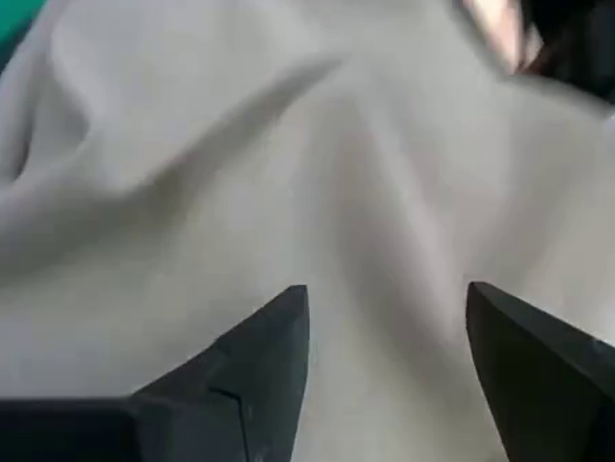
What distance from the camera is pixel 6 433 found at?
0.118 ft

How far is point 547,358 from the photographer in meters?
0.069

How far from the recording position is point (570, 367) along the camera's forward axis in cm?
6.3

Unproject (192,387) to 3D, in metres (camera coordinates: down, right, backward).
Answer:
(0.021, -0.015, -0.061)

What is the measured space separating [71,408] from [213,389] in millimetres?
26

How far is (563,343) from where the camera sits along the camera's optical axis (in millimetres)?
70

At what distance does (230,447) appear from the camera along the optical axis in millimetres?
58

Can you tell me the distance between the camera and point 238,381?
6.3cm

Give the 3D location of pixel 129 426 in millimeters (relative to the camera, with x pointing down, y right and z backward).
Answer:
(15, -14, -36)

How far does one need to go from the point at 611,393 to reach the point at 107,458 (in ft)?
0.195

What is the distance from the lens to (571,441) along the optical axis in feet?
0.206

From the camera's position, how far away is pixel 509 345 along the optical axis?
0.081 meters

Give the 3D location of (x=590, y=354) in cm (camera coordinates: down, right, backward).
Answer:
(1.9, 4.4, -6.6)

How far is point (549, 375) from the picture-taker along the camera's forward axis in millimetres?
68
